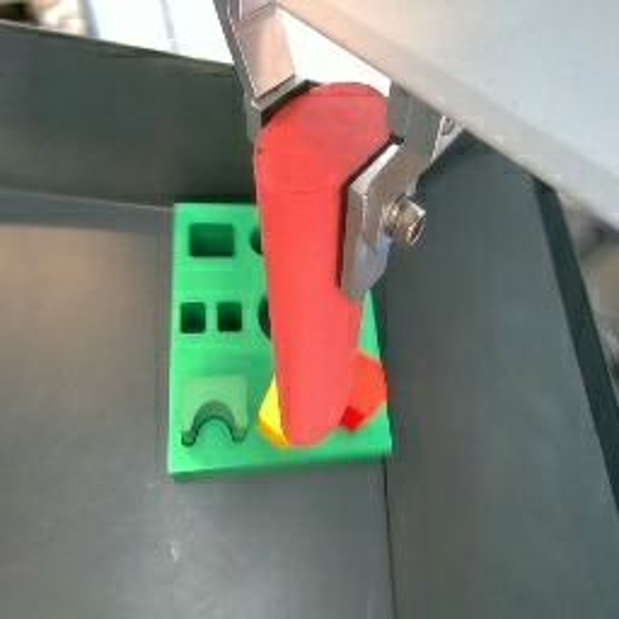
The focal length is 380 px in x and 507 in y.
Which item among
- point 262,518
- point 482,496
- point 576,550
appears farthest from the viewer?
point 262,518

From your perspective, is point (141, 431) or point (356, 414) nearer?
point (356, 414)

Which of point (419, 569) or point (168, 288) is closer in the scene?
point (419, 569)

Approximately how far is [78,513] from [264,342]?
224 millimetres

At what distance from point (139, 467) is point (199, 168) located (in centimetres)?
27.1

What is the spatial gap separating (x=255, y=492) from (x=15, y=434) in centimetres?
24.9

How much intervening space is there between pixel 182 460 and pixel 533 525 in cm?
32.7

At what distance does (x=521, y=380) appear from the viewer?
0.374m

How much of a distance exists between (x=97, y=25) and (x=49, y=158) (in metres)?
0.128

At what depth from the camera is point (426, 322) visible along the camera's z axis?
0.452 m

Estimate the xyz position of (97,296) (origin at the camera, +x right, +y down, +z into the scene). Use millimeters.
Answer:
(-241, -12, 441)

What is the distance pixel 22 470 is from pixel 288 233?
1.301 feet

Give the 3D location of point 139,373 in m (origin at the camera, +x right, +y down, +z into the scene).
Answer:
(-0.184, 0.054, 0.424)

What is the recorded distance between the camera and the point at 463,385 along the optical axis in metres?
0.408

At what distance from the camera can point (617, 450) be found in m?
0.319

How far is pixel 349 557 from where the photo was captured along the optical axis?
0.409 m

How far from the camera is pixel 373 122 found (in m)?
0.124

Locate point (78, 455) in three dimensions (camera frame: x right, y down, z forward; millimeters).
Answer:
(-232, 114, 387)

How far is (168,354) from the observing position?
0.437 m

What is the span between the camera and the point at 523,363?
37.6 centimetres

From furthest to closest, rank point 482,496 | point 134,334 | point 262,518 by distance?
1. point 134,334
2. point 262,518
3. point 482,496

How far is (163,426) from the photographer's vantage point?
1.351 feet

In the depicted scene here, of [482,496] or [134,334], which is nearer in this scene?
[482,496]
